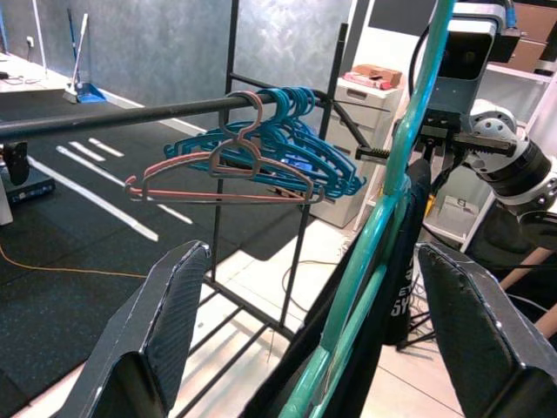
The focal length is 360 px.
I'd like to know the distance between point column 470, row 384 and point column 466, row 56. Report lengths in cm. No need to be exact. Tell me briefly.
The 3D distance between point column 470, row 384 and point column 466, row 56 comes to 24 cm.

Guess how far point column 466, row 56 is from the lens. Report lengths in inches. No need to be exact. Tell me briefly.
Point column 466, row 56 lies at roughly 10 in from the camera.

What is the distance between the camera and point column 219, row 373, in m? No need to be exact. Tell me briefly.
Point column 219, row 373 appears at a camera distance of 0.95 m.

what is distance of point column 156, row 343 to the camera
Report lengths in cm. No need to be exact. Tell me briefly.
In camera coordinates, point column 156, row 343 has a depth of 7 cm.

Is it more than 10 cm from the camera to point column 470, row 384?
No

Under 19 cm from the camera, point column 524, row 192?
No

